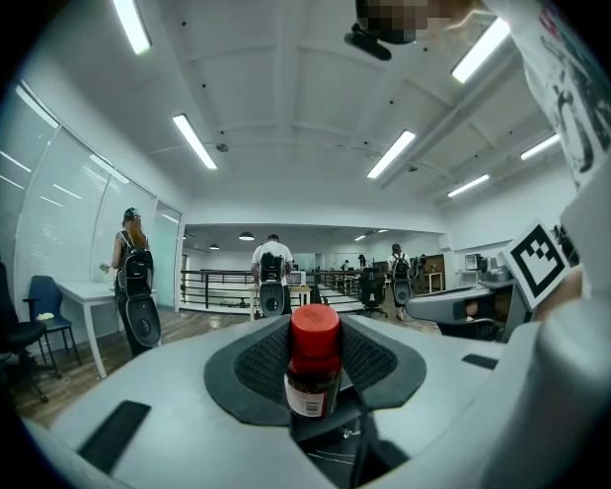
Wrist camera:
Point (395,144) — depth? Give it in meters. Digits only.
1.76

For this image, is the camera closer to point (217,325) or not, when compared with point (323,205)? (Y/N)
Y.

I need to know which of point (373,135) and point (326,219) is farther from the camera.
point (326,219)

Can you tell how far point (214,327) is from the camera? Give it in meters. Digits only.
2.24

